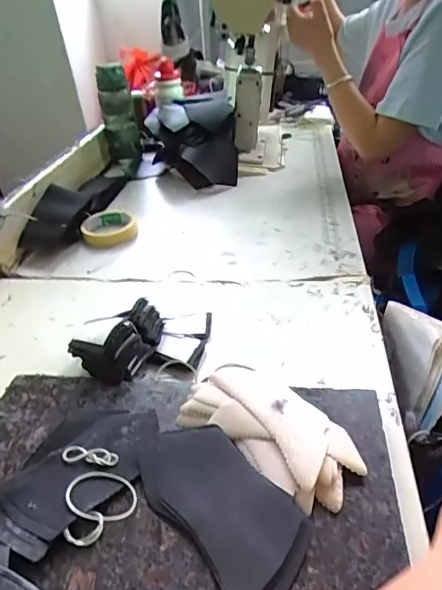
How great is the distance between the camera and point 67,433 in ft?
1.292

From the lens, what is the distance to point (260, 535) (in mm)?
313

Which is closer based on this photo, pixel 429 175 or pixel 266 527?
pixel 266 527

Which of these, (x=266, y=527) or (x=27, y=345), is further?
(x=27, y=345)

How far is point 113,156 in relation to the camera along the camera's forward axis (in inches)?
41.95

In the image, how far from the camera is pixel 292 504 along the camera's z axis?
32.9 centimetres

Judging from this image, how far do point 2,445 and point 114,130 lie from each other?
2.709 ft

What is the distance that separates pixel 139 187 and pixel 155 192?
0.172 feet

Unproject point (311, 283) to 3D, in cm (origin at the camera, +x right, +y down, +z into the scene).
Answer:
(11.9, -1.6, 60.1)

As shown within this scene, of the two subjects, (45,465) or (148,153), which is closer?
(45,465)

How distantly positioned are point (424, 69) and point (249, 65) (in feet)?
1.153

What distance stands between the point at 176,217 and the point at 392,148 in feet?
1.402

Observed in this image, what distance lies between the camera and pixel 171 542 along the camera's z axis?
12.64 inches

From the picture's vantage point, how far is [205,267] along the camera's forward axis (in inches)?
26.85

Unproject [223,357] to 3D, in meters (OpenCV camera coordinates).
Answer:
(0.002, 0.069, 0.504)

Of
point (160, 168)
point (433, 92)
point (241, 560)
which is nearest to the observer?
point (241, 560)

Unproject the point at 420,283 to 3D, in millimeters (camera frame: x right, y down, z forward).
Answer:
(346, -20, 790)

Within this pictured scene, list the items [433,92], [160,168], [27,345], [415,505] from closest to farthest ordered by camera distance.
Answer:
1. [415,505]
2. [27,345]
3. [433,92]
4. [160,168]

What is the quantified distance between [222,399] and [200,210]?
19.90 inches

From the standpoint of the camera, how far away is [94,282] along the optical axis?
2.112ft

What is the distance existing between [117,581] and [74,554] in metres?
0.038

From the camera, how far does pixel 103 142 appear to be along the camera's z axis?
1.044m

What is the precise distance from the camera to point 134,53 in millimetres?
1862
